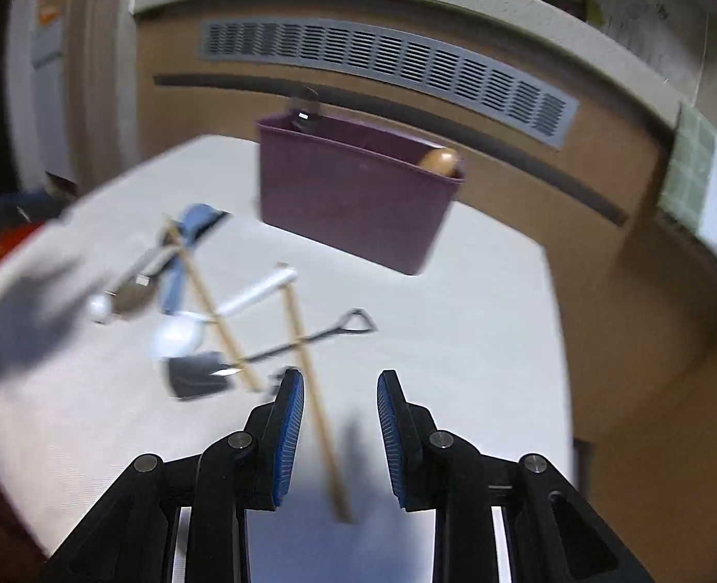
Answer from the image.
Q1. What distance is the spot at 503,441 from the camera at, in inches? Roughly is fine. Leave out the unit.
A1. 8

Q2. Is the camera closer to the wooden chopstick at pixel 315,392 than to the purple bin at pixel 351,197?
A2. Yes.

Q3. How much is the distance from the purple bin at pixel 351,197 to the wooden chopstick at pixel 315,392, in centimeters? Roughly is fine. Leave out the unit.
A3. 16

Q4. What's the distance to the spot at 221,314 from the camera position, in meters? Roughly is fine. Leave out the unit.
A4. 0.22

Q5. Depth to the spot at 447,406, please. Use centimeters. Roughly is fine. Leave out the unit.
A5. 21

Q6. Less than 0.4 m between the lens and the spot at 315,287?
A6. Yes.

